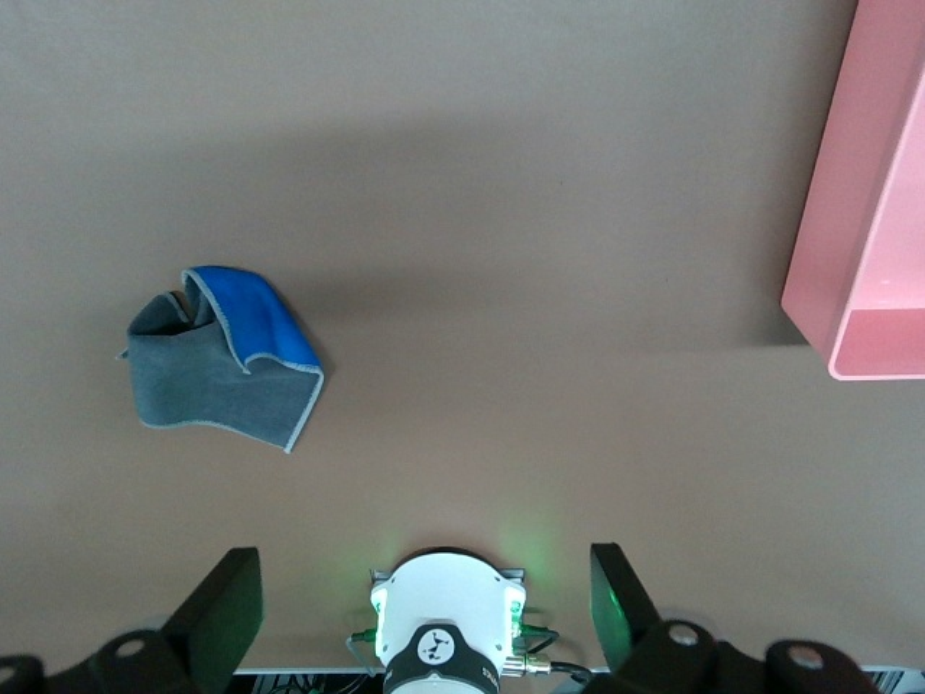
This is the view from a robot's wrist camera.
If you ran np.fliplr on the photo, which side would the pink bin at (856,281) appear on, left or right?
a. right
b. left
b. left

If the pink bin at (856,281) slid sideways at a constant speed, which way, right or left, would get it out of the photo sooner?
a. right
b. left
a. right

